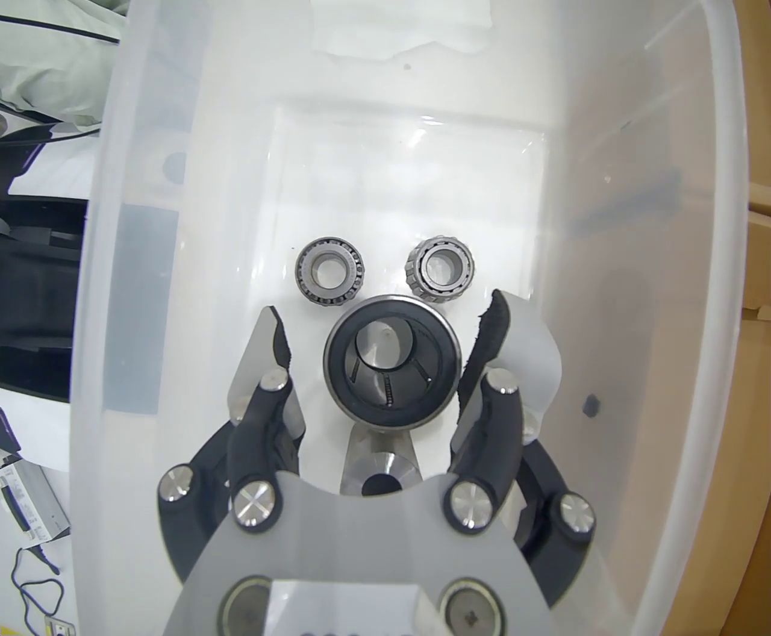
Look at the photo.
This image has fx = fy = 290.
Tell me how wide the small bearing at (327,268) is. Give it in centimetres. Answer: approximately 3.8 cm
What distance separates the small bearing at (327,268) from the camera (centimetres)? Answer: approximately 16.5 cm
